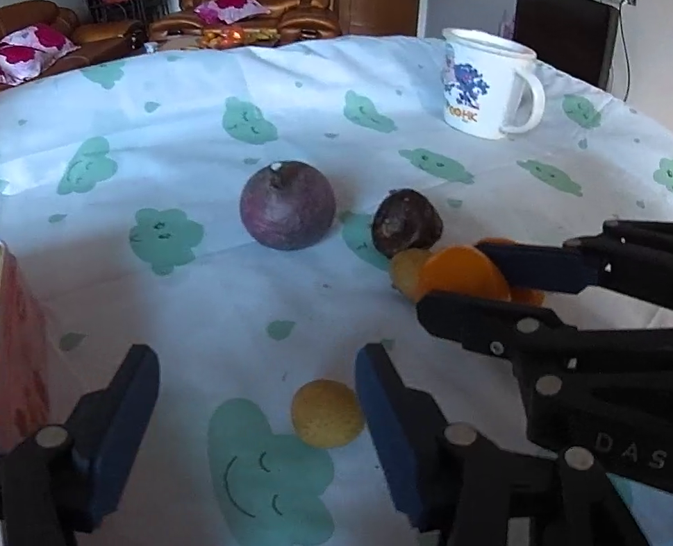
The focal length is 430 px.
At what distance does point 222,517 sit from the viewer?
12.5cm

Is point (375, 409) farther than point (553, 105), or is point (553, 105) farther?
point (553, 105)

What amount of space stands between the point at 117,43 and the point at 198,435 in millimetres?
3258

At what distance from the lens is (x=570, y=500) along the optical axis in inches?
2.35

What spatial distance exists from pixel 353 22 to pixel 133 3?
2.150 metres

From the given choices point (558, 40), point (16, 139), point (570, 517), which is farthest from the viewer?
point (558, 40)

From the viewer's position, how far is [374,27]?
377.8cm

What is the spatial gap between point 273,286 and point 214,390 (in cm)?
6.7

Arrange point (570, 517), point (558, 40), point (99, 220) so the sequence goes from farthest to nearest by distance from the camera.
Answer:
point (558, 40) > point (99, 220) > point (570, 517)

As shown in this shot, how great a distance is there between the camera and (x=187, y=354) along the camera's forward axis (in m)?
0.176

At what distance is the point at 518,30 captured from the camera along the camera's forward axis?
66.06 inches

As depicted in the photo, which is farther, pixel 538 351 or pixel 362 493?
pixel 362 493

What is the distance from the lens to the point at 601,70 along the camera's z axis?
1.154 metres

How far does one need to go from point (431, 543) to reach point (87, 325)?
7.06 inches

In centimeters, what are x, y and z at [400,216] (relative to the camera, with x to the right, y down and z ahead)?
(3.5, -3.0, 23.0)

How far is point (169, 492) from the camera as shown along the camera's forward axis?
0.423ft

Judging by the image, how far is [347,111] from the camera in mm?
404

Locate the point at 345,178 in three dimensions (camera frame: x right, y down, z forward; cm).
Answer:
(0.7, -6.8, 30.5)

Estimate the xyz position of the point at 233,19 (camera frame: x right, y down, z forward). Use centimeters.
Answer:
(-73.1, -197.7, 281.6)

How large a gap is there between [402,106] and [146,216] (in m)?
0.299

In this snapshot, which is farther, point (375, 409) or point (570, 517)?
point (375, 409)

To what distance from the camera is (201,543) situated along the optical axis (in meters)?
0.117

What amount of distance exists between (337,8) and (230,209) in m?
4.230
